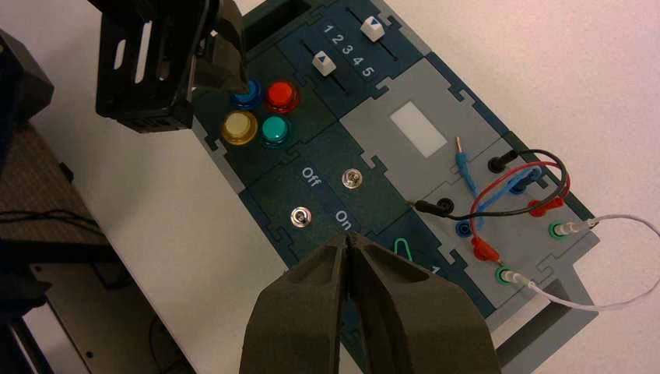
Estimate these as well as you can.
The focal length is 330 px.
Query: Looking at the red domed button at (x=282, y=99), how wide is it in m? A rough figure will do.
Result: 0.03 meters
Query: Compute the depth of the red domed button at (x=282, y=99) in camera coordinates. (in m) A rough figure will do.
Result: 0.29 meters
